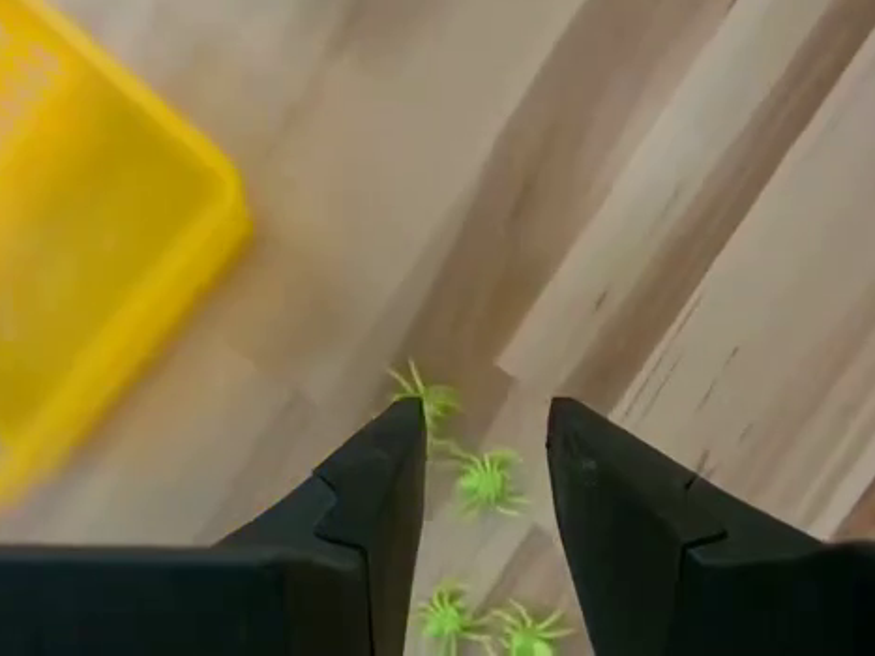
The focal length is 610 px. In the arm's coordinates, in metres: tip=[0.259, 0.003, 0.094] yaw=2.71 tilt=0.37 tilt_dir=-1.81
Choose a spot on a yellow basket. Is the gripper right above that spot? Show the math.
Yellow basket: pixel (44, 222)
Going straight down, the gripper lands at: (488, 380)
Offset right in the image ≈ -0.166 m
Offset up in the image ≈ 0.060 m
Image right, in the arm's axes = (cos(yaw), sin(yaw)) = (cos(2.71), sin(2.71)) = (-0.908, 0.418)
Image up, in the arm's axes = (-sin(yaw), cos(yaw)) = (-0.418, -0.908)
Move = offset right * image right + offset up * image up = -0.166 * (-0.908, 0.418) + 0.060 * (-0.418, -0.908) = (0.126, -0.124) m
Goal = tip + move = (0.259, 0.003) + (0.126, -0.124) = (0.385, -0.121) m
Length of the move = sqrt(0.126^2 + (-0.124)^2) = 0.177 m
Lined up (within 0.02 m)? 0.177 >= 0.02, so no
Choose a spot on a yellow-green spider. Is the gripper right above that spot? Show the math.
Yellow-green spider: pixel (452, 625)
Going straight down, the gripper lands at: (488, 380)
Offset right in the image ≈ -0.013 m
Offset up in the image ≈ -0.091 m
Image right, in the arm's axes = (cos(yaw), sin(yaw)) = (cos(2.71), sin(2.71)) = (-0.908, 0.418)
Image up, in the arm's axes = (-sin(yaw), cos(yaw)) = (-0.418, -0.908)
Move = offset right * image right + offset up * image up = -0.013 * (-0.908, 0.418) + (-0.091) * (-0.418, -0.908) = (0.050, 0.077) m
Goal = tip + move = (0.259, 0.003) + (0.050, 0.077) = (0.309, 0.080) m
Length of the move = sqrt(0.050^2 + 0.077^2) = 0.092 m
Lined up (within 0.02 m)? 0.092 >= 0.02, so no
